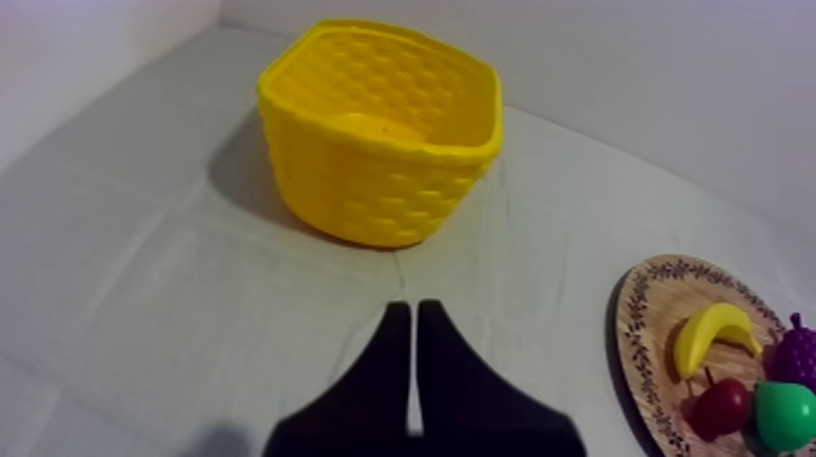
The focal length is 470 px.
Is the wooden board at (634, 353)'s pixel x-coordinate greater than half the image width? yes
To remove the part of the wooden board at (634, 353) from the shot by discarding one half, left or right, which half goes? right
